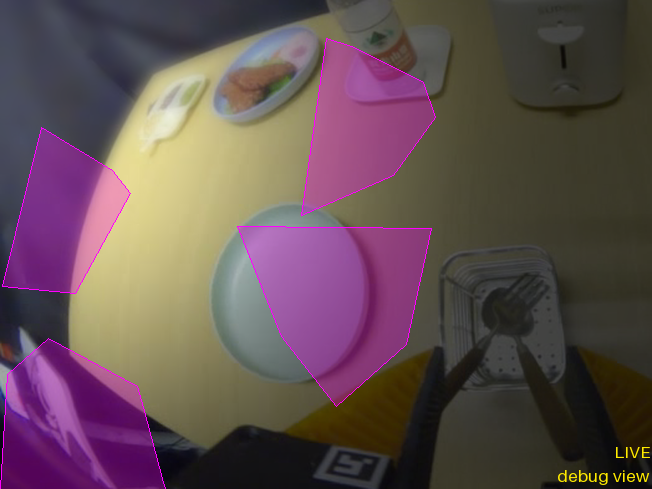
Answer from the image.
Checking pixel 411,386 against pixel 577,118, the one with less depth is pixel 411,386.
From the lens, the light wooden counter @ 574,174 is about 12.0 in away.
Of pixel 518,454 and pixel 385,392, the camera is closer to pixel 385,392.
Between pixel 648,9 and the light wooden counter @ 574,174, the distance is 12.7 in.
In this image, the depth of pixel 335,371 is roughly 14.6 in.
